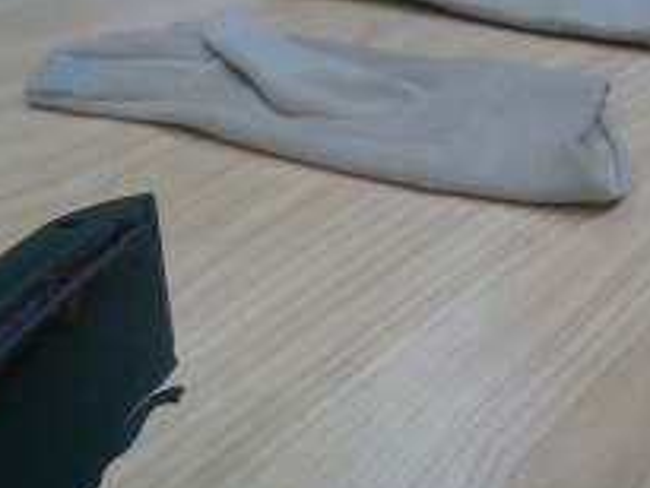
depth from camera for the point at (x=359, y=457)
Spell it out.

Fifteen centimetres

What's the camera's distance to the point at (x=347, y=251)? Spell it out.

Twenty-one centimetres

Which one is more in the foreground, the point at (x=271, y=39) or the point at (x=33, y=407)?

The point at (x=33, y=407)

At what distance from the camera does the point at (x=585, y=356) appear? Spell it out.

Seventeen centimetres

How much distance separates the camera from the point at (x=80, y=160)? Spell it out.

Twenty-seven centimetres

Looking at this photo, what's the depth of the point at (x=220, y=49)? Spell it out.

Twenty-nine centimetres

